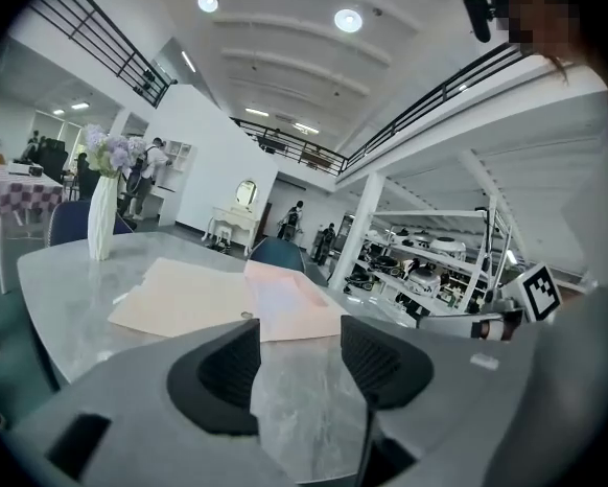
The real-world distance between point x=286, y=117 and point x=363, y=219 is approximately 7.08 meters.
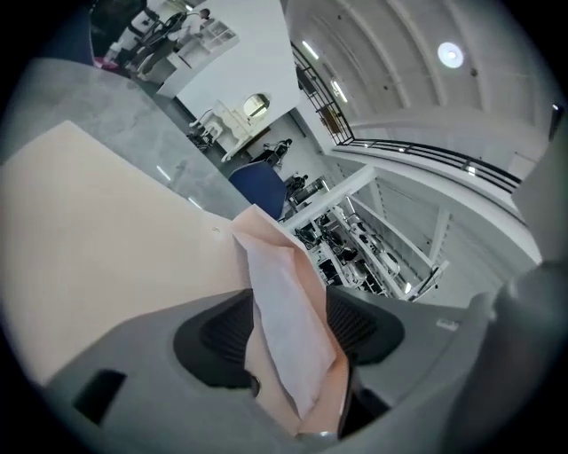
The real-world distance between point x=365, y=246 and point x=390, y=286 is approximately 0.58 meters.
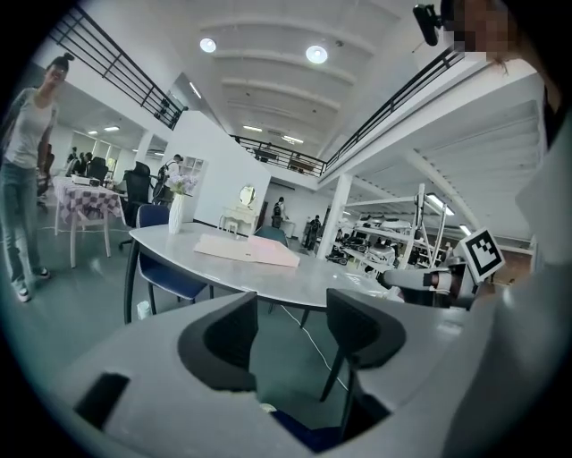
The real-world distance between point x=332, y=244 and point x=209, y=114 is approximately 7.76 meters.
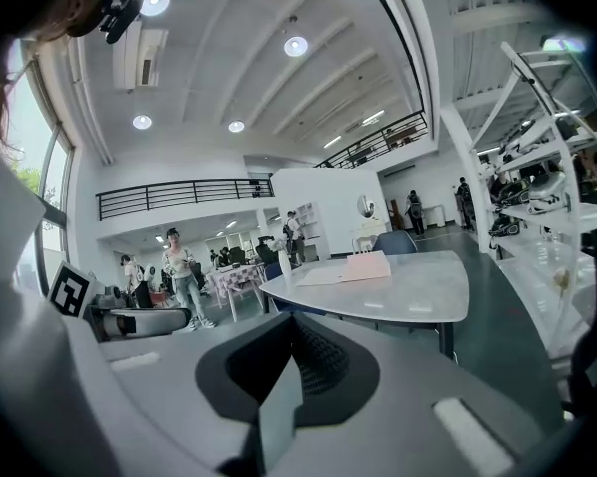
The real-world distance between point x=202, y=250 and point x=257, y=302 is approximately 6.27 meters.
